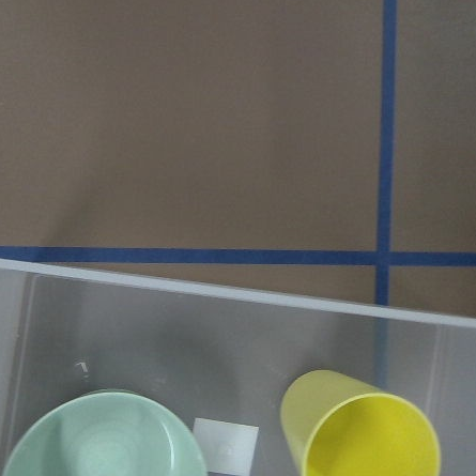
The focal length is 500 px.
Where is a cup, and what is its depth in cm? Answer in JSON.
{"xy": [347, 428], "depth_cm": 34.3}
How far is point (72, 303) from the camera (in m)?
0.332
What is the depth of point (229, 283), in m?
0.342
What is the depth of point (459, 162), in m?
0.357
